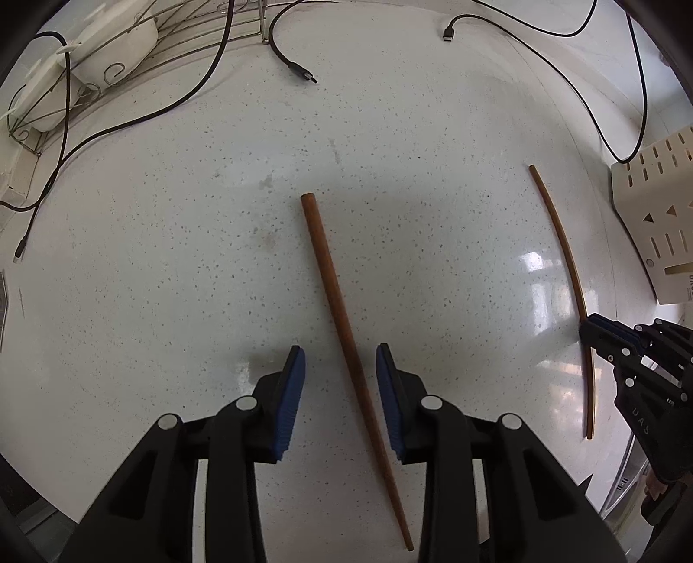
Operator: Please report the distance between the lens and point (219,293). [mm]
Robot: approximately 127 mm
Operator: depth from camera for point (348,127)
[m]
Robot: approximately 0.140 m
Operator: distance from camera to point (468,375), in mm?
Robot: approximately 135 mm
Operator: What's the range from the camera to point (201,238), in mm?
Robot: approximately 128 mm
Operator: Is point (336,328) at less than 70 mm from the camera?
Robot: no
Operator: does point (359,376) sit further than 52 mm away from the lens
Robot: yes
